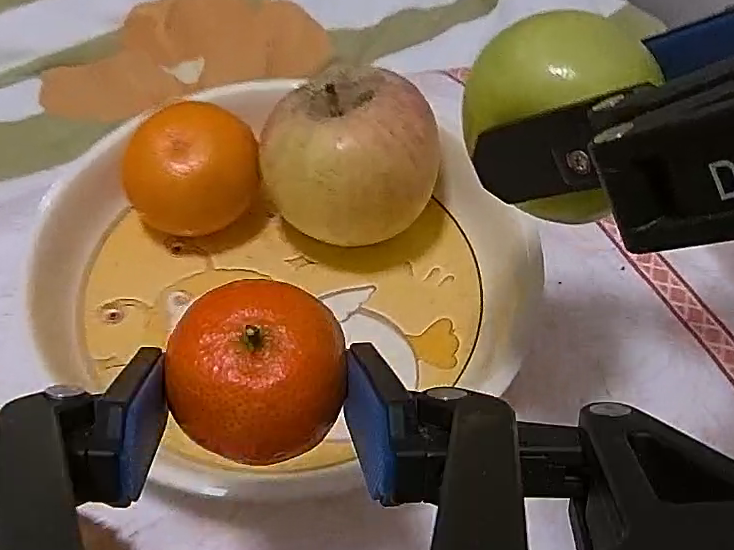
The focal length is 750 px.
Q: Someone meant to say 'the left one' of the mandarin located at (256,372) and the large green apple located at (556,82), as the camera sees them, but said 'the right one' by mistake. Which did they intend, the mandarin located at (256,372) or the large green apple located at (556,82)?
A: The mandarin
Q: If a second camera were placed far out along the first camera's view direction, facing back at it, which object would it see as more distant, the large green apple located at (556,82) or the pale red-yellow apple located at (351,157)?
A: The large green apple
Q: If the image were mirrored left-to-right, which side would the pale red-yellow apple located at (351,157) be on relative to the large green apple located at (556,82), right or left?
A: Right
